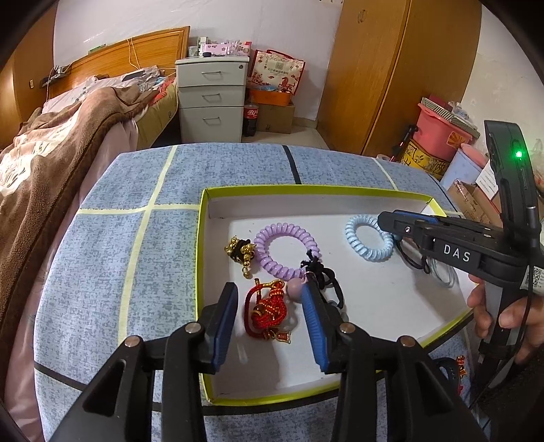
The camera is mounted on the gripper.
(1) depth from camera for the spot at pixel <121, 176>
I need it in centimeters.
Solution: 20.3 centimeters
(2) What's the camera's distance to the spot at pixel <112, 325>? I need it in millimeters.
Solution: 107 millimeters
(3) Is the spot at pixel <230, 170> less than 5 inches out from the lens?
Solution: No
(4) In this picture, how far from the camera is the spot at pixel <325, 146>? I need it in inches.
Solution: 55.8 inches
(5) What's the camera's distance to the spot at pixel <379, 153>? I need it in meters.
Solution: 0.946 meters
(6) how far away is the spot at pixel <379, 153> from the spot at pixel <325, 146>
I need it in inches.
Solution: 21.5 inches
